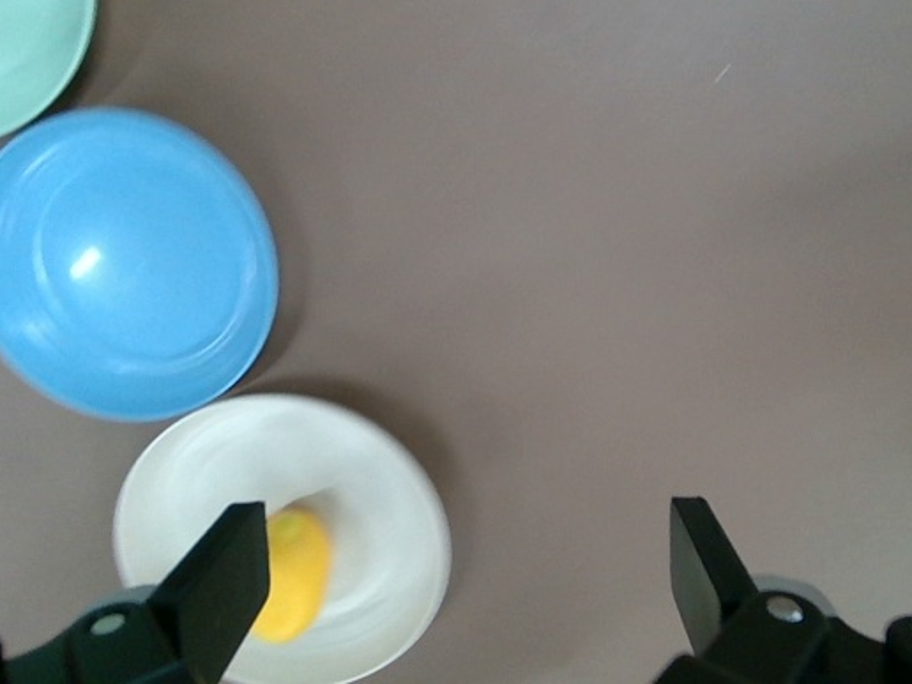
<question>How do I get the lemon at (296, 571) to the location of the blue plate at (119, 262)? Answer in camera directions: left/right, up/down, forward/back.</question>
<answer>4.4 inches left, 7.9 inches up, 0.1 inches back</answer>
<question>Tell me: which way should the gripper move sideways to avoid the pale plate at (370, 488), left or right?</question>
<answer>Right</answer>
<question>To get the pale plate at (370, 488) to the blue plate at (119, 262), which way does it have to go in the frame: down or up?</question>
<answer>Up</answer>
